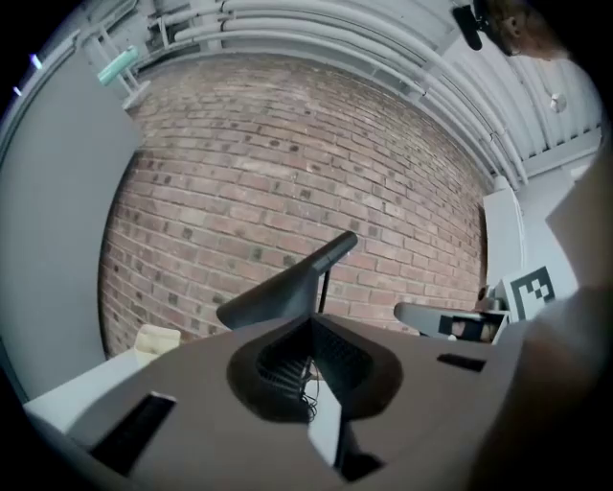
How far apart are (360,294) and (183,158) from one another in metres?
0.847

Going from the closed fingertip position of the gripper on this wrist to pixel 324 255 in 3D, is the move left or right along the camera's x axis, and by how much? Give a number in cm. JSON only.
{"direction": "right", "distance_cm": 2.5}

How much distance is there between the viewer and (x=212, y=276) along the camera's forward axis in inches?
15.81

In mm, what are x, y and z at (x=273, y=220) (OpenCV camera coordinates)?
(-108, -80, 452)

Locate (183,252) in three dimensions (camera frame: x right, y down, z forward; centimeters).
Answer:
(-40.6, 2.6, 39.0)

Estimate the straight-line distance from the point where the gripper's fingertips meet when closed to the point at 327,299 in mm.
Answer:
373

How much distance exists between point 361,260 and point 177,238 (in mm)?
639

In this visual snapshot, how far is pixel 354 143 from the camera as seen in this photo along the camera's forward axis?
54.0cm

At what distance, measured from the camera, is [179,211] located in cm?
39.7

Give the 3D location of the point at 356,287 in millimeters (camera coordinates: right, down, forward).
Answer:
(173, 148, 478)

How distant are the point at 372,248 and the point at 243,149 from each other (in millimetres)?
603

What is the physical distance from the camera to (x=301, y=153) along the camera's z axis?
1.610ft

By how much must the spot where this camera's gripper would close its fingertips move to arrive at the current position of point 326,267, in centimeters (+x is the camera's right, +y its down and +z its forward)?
(2.8, -1.2, 15.7)

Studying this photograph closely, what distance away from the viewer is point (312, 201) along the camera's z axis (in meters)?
0.480

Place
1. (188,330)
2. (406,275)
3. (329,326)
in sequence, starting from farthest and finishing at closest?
(406,275)
(188,330)
(329,326)

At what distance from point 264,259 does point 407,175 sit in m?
0.740

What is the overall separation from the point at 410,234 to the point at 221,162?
0.800 m

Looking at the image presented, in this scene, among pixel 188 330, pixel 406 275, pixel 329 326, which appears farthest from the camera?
pixel 406 275

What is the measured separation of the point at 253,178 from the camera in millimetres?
452

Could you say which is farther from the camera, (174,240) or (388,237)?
(388,237)

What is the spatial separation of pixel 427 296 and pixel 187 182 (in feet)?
3.596

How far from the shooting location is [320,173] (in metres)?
0.496

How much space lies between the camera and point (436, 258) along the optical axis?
1.837ft

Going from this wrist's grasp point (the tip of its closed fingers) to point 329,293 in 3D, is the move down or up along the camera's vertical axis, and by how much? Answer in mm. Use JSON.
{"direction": "down", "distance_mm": 109}

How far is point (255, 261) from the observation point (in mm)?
430

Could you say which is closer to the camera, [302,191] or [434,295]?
[302,191]
